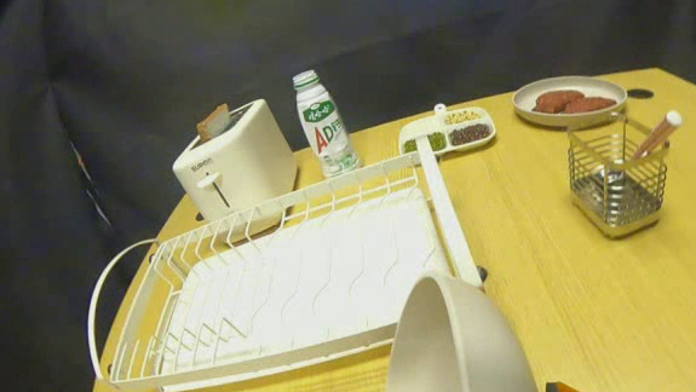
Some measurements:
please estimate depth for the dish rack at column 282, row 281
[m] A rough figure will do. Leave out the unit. 0.46
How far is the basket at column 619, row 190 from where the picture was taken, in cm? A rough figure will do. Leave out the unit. 30
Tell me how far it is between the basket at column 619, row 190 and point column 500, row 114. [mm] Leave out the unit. 418
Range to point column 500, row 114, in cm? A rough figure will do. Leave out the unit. 68
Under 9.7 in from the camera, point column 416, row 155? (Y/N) N
